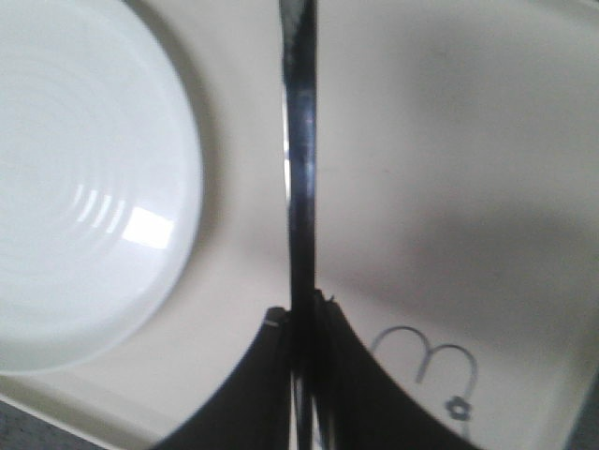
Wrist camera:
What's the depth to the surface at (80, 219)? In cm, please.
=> Approx. 21.6 centimetres.
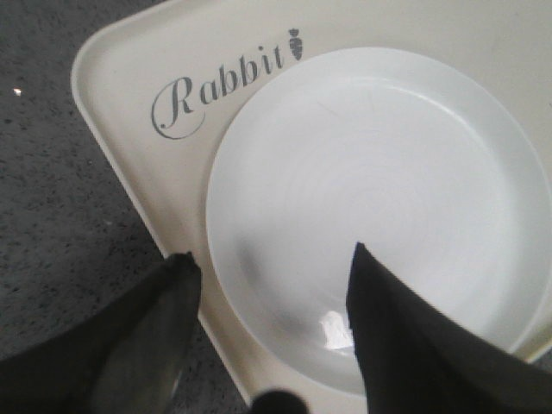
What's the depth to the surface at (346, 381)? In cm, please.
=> Approx. 20.2 centimetres.
